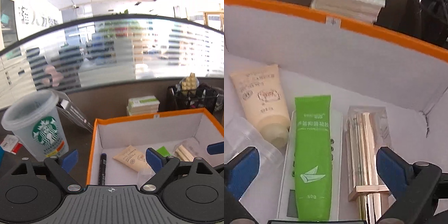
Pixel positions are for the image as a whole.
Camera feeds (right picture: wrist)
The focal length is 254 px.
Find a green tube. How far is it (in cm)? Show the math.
Position in the image: (314, 151)
Opposite edges: (294, 158), (332, 158)
Size in pixels = 332 − 294 = 38 px
Actual size ≈ 3.5 cm
Depth = focal length × actual size / size in pixels = 254 × 3.5 / 38 = 23.4 cm
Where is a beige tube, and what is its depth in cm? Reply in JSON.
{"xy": [263, 100], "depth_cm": 25.8}
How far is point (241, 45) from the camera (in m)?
0.316
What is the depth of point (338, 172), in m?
0.228
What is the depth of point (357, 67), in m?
0.281
